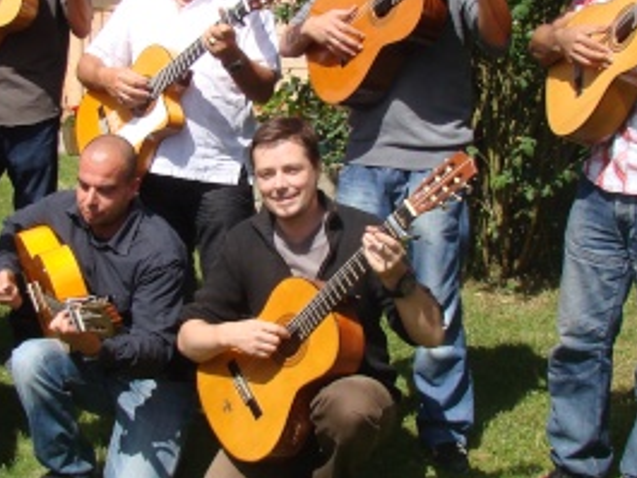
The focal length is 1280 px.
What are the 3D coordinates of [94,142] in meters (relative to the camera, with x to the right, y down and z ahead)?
(-0.75, -0.32, 4.26)

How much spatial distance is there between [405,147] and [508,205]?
212cm

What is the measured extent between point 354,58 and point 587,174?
0.87 m

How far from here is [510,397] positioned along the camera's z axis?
5122mm

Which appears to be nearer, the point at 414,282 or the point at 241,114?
the point at 414,282

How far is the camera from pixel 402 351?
18.4 ft

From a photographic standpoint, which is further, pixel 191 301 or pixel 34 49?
pixel 34 49

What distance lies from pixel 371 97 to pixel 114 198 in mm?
926

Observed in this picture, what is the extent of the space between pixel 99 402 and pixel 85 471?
0.83 feet

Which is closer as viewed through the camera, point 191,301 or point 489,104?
point 191,301

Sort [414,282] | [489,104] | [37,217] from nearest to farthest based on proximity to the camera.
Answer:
[414,282] < [37,217] < [489,104]

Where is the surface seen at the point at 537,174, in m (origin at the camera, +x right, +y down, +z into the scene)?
(1.05, -0.31, 6.17)

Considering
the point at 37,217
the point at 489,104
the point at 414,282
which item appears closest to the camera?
the point at 414,282

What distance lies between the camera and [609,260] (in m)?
3.88

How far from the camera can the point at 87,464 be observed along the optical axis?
14.4 ft

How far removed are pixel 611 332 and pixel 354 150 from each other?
42.9 inches

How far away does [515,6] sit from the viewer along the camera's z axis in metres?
5.60

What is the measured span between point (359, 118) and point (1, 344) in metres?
2.33

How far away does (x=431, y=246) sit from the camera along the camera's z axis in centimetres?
423

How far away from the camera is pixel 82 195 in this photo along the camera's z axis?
4241 mm

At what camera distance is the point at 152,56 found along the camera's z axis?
4621 millimetres

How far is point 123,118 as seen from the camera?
464 cm

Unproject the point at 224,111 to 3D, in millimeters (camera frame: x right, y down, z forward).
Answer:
(-338, -460, 4589)
